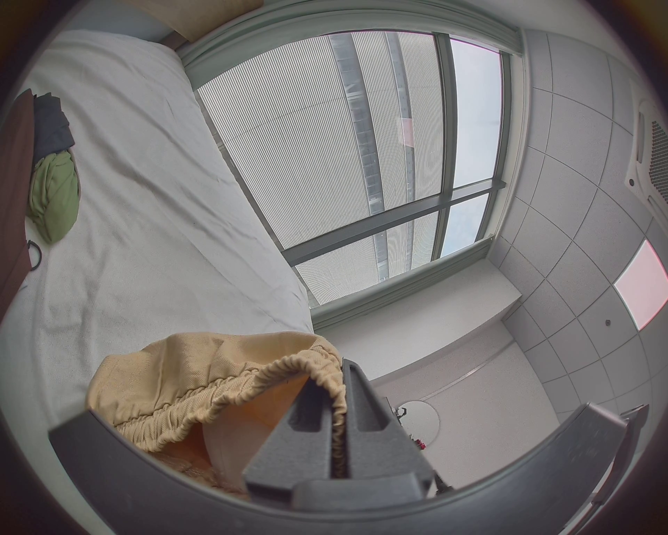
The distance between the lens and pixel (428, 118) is 104 centimeters.
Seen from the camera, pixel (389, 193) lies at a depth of 145 centimeters.
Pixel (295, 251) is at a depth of 153 centimeters.
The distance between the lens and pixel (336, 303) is 196 centimeters.
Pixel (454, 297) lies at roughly 207 centimeters from the camera.
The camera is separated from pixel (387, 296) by 208 centimeters.
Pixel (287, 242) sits 151 centimeters from the camera.
